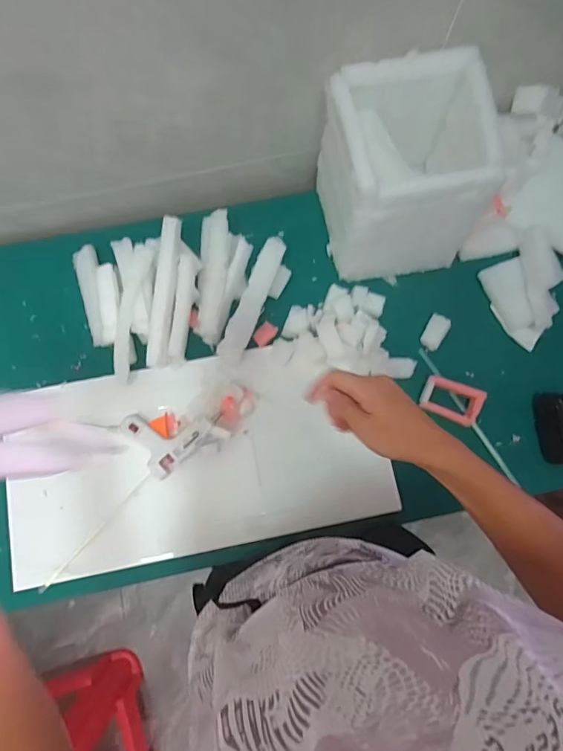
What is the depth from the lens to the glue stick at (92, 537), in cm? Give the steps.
Edge pixels: (149, 475), (40, 592)
Actual size across the view ≈ 24.4 cm
Size in the image = √((149 − 40)² + (592 − 475)²) = 160 px
Focal length ≈ 440 px
Depth = focal length × actual size ÷ size in the image = 440 × 24.4 ÷ 160 = 67.1 cm
